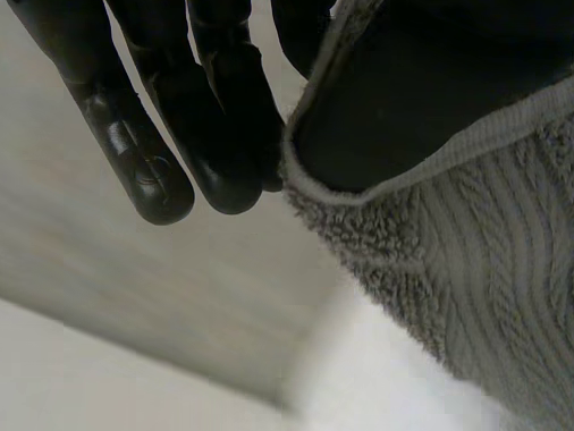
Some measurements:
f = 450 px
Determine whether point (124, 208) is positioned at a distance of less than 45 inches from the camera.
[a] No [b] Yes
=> [b]
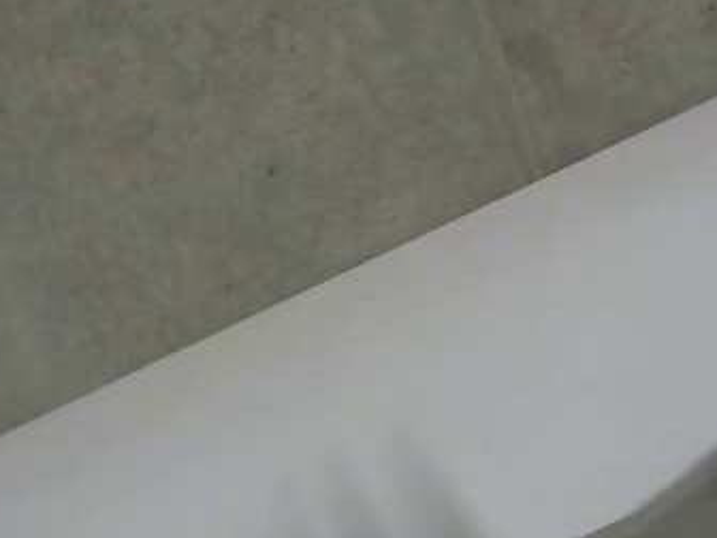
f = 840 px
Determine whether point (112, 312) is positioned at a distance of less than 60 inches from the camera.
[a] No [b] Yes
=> [b]
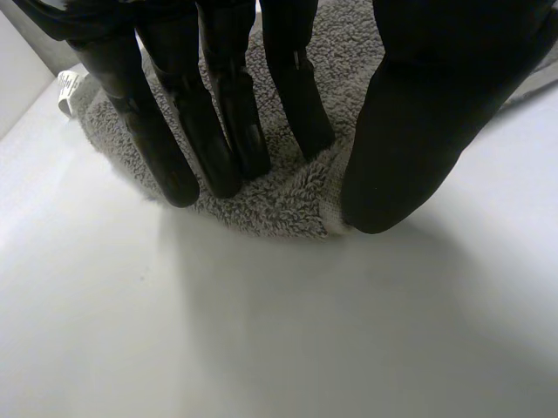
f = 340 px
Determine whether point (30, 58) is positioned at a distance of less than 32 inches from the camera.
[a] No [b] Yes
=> [b]
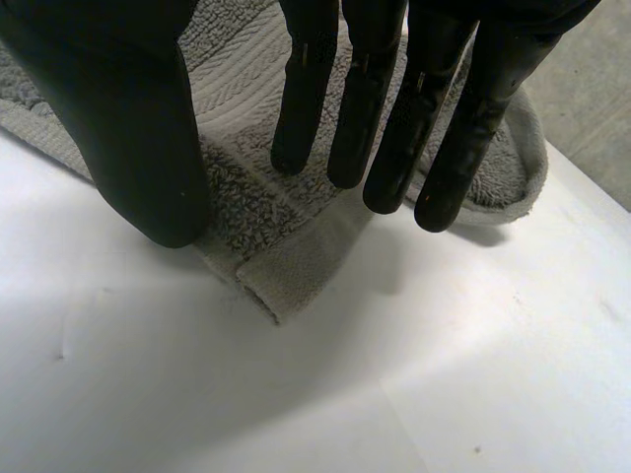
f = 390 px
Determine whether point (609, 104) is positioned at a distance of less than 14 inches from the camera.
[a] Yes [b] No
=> [b]
